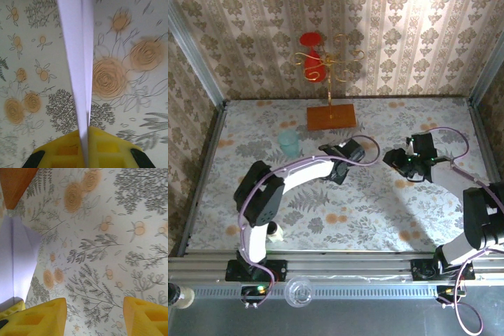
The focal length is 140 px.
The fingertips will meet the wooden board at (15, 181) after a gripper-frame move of 18 centimeters to the left, 9 centimeters up and 28 centimeters forward.
